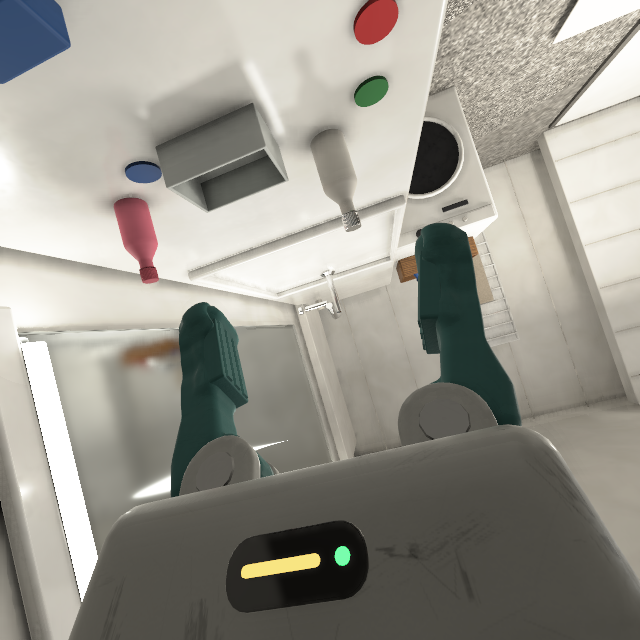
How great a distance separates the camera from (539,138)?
9.895 feet

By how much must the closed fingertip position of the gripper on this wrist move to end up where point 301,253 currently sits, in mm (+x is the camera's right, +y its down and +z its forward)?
(-75, -261, 1206)

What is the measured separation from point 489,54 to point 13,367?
2463 mm

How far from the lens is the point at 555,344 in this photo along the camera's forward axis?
326.5 centimetres

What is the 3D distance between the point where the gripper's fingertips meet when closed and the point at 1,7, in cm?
33.6

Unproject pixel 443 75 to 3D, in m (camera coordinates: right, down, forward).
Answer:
(0.701, -1.389, 1.840)

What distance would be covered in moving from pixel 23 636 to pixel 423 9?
1137 millimetres

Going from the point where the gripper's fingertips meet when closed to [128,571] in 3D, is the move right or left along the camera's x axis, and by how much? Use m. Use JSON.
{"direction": "left", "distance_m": 0.027}

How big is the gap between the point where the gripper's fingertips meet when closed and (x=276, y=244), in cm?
99.6

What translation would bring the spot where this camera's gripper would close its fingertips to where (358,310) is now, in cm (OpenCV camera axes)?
(43.4, -9.5, 351.8)

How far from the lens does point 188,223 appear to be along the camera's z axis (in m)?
0.79

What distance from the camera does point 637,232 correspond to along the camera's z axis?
279.4cm

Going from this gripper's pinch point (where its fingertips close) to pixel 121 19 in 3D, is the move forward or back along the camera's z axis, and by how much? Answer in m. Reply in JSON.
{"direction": "forward", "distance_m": 0.201}

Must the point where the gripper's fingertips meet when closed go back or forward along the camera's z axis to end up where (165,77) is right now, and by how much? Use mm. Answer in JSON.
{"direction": "forward", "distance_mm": 276}

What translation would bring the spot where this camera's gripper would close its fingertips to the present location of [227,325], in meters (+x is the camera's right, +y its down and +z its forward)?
(-0.034, 0.014, 0.000)

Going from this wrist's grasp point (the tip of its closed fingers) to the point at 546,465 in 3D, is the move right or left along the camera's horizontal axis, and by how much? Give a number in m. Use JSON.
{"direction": "right", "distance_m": 0.029}

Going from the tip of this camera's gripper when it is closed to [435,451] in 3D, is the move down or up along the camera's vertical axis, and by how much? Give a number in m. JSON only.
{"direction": "down", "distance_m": 0.031}

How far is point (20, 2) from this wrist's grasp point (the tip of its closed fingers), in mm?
331

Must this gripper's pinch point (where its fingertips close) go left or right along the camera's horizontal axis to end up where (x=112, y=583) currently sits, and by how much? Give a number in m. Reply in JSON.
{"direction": "left", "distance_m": 0.029}

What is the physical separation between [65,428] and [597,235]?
380.8 centimetres
